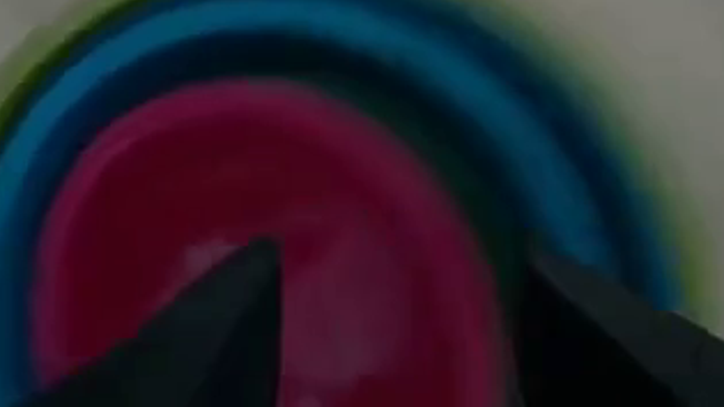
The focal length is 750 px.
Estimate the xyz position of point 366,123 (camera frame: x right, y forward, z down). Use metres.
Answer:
(0.001, 0.167, -0.018)

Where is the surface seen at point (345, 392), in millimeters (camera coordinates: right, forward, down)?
(-4, 170, 41)

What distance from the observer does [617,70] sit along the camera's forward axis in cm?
23.5

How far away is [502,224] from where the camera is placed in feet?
0.539

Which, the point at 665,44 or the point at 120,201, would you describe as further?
the point at 665,44

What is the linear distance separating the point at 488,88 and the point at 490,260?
0.037 metres

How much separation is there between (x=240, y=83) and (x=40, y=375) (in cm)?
8.7

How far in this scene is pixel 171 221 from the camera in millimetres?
180

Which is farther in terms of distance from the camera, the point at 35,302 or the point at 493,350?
the point at 35,302

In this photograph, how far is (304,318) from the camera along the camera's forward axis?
17.4 centimetres

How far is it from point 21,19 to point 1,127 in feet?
0.299

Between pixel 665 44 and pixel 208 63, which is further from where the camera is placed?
pixel 665 44

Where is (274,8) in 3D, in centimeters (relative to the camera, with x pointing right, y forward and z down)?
(-2.0, 16.5, -4.4)

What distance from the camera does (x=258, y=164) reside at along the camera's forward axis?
6.81 inches

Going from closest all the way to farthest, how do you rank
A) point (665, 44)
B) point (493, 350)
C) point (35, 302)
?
point (493, 350) → point (35, 302) → point (665, 44)

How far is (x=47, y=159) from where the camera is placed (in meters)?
0.177

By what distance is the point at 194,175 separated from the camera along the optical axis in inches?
6.95

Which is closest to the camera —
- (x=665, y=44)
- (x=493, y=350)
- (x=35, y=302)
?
(x=493, y=350)

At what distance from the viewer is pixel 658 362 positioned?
0.228ft

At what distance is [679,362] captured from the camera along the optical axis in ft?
0.229

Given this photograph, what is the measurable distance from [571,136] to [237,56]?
76 mm

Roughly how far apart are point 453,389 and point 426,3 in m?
0.084
